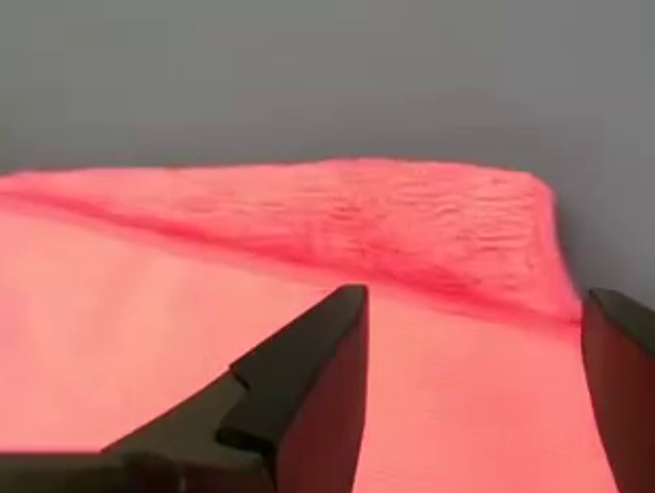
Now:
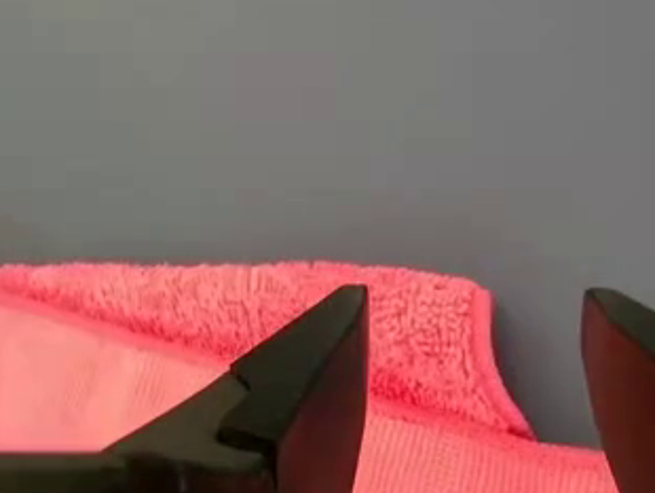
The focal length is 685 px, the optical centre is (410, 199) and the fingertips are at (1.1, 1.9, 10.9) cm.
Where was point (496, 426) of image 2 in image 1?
[559, 318]
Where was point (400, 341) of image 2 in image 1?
[458, 236]
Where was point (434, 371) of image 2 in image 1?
[494, 265]
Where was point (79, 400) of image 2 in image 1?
[115, 309]
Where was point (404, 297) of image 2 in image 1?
[461, 192]
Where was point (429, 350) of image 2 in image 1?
[489, 244]
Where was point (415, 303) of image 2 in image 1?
[473, 198]
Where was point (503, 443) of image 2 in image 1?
[565, 334]
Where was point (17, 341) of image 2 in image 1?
[44, 250]
